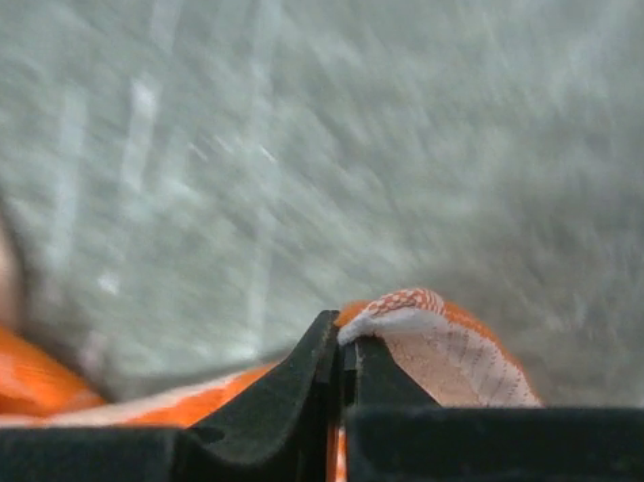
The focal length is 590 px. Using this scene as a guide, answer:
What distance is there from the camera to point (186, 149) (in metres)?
0.244

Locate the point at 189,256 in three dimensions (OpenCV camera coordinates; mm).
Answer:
(-54, 6, 247)

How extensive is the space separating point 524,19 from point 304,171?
0.091 meters

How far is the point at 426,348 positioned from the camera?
0.461 ft

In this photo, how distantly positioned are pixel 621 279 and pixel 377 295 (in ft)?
0.266

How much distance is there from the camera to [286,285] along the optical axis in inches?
8.92

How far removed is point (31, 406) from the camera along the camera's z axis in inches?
10.18

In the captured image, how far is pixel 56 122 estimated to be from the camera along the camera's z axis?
0.277 m

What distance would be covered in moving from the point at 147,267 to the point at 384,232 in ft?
0.360

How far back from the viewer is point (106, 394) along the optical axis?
274 millimetres

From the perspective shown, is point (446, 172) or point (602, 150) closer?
point (602, 150)

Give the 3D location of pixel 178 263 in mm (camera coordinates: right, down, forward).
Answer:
(-59, 9, 250)

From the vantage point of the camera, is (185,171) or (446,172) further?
(185,171)

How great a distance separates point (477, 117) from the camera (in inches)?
7.47

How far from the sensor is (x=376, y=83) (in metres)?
0.205

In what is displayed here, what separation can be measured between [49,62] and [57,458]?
0.920 ft

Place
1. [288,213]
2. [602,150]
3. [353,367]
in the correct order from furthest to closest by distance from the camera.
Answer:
[288,213]
[602,150]
[353,367]

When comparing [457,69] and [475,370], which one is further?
[457,69]

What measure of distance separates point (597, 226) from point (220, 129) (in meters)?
0.144

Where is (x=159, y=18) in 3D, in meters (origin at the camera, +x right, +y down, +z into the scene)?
(-0.066, -0.091, 0.246)

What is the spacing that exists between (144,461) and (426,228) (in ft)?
0.569

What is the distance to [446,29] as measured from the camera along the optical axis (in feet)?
0.632

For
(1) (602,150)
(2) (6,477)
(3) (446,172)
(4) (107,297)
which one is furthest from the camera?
(4) (107,297)
